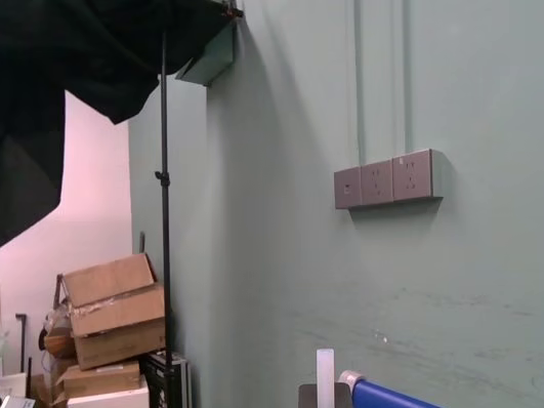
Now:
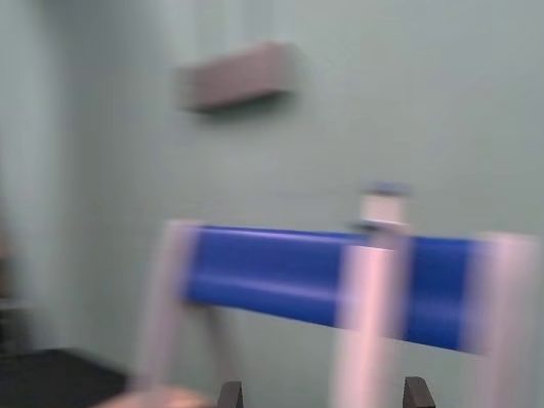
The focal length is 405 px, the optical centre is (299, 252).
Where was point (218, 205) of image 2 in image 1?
[362, 299]
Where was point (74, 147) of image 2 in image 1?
[232, 229]
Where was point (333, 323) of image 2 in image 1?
out of view
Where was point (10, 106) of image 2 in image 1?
[185, 190]
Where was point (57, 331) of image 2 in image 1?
[207, 388]
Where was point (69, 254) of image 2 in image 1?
[221, 321]
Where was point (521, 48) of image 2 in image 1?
out of view
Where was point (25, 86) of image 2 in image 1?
[197, 176]
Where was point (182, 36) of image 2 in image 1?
[333, 140]
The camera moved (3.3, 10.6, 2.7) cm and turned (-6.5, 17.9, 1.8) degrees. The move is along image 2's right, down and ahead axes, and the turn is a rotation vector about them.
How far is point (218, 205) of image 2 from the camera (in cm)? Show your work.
Match in image 1: (362, 299)
Lens distortion: small
With the camera's turn undone = (362, 299) rotated by (6.5, -17.9, -1.8) degrees = (235, 252)
Parallax in y = 252 − 205 = 47 px
Pixels from centre = 252 − 252 = 0 px
Depth = (focal length × move down − pixels from centre × move ahead) / parallax = (405 × 10.6 − 0 × 2.7) / 47 = (4293 − 0) / 47 = 4293 / 47 = 91.3 cm
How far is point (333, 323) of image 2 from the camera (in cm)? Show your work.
Match in image 1: out of view, so can't triangulate
Depth ≈ 28.4 cm
